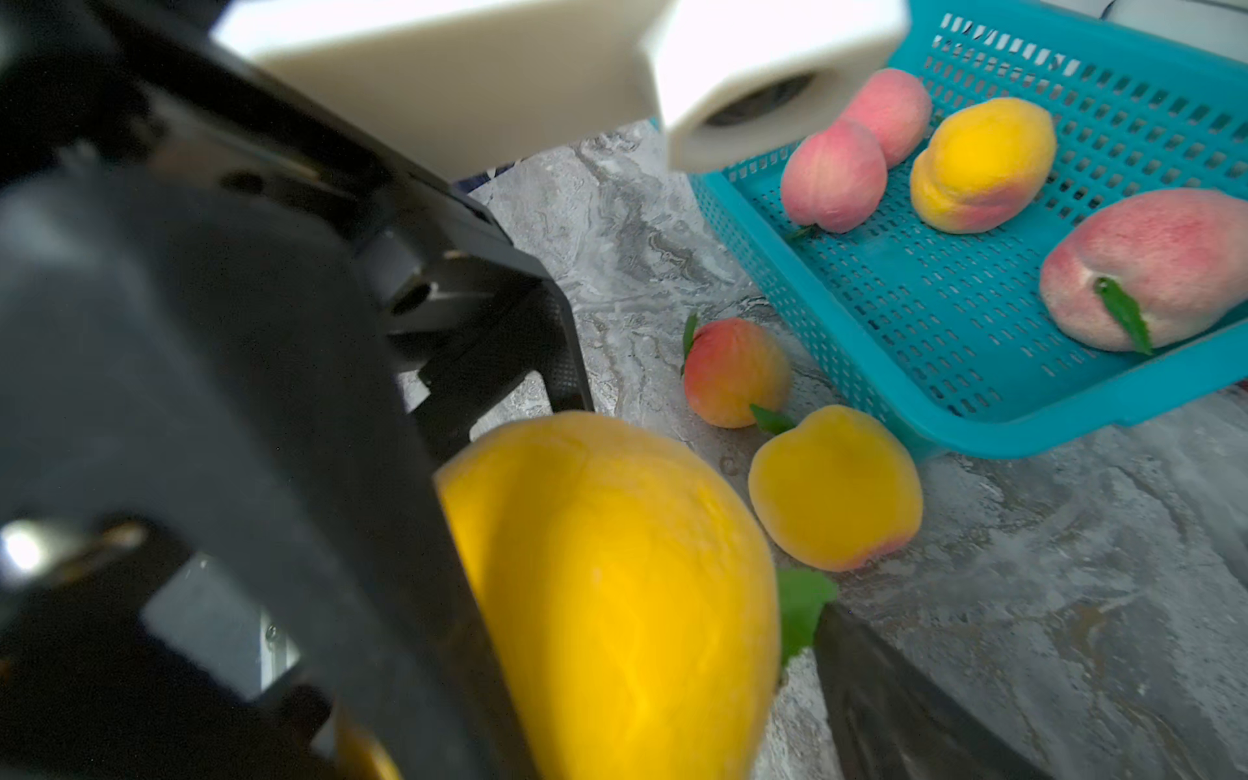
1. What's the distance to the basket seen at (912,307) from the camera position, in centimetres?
~32.0cm.
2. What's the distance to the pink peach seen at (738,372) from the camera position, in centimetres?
~26.3cm.
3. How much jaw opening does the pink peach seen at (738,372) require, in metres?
~0.066m.
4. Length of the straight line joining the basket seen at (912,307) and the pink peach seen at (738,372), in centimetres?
~16.3cm.
